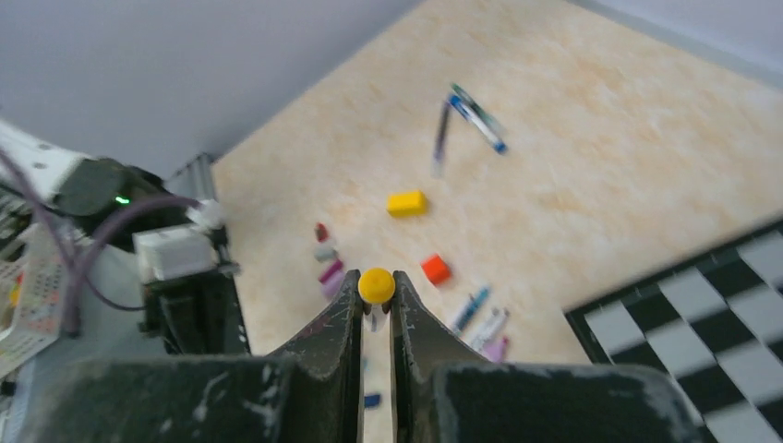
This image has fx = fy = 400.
Input: Teleop here, how wide is the yellow cap @ x=376, y=281 so I can set the jaws?
Output: about 0.011 m
Input: What's the spatial distance between the yellow cap @ x=376, y=281 and the white pen @ x=468, y=114?
Output: about 0.512 m
